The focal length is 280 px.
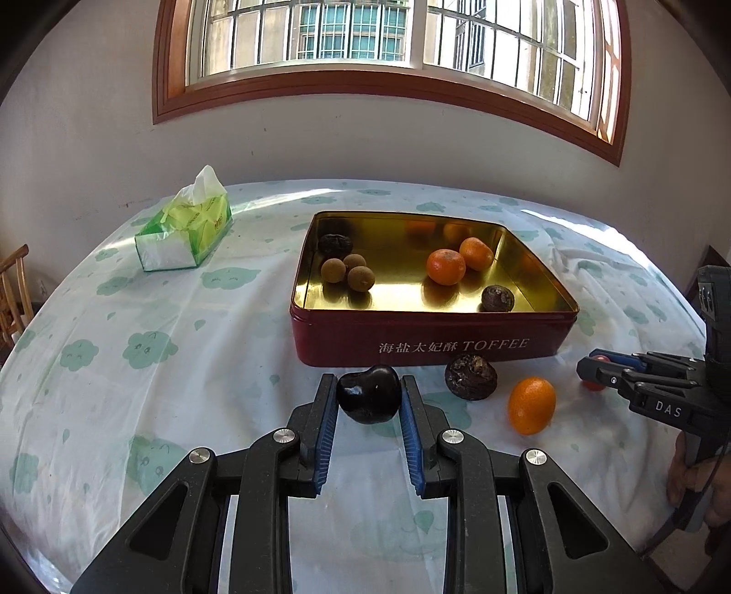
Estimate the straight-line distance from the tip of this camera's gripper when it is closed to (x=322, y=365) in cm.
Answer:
7.5

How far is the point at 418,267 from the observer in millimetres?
315

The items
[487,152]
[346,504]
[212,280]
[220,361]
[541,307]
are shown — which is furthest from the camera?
[487,152]

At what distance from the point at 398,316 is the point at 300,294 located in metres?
0.078

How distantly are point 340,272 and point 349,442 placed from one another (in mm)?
160

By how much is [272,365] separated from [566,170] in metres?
0.976

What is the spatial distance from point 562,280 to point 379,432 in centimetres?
32.6

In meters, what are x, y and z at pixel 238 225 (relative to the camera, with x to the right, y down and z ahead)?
(-0.197, -0.128, 0.386)

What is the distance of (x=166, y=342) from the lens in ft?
0.659

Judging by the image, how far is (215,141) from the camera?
59.3cm

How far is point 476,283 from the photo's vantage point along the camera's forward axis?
0.301 meters

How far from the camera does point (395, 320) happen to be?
0.175 meters

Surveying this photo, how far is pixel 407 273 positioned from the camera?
0.304 meters

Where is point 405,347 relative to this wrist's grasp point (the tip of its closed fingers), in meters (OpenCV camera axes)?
(0.026, -0.009, 0.060)

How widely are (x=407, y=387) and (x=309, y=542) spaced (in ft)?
0.325

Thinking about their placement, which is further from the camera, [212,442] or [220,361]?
[220,361]

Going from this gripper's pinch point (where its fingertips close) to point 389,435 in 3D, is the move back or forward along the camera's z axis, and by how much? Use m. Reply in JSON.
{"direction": "forward", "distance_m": 0.030}

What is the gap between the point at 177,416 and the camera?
0.493ft

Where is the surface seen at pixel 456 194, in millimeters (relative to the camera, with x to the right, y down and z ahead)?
(202, -261, 581)

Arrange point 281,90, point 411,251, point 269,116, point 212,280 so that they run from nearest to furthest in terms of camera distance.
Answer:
1. point 212,280
2. point 411,251
3. point 281,90
4. point 269,116

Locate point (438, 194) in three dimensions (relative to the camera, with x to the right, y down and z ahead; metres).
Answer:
(0.155, -0.251, 0.566)

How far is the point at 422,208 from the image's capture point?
18.96 inches

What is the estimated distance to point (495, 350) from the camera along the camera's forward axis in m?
0.202

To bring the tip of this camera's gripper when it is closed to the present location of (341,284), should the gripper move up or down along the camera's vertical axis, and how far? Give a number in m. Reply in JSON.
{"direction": "up", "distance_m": 0.060}

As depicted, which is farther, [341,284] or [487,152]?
[487,152]

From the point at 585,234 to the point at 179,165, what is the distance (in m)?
1.122

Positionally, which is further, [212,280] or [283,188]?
[283,188]
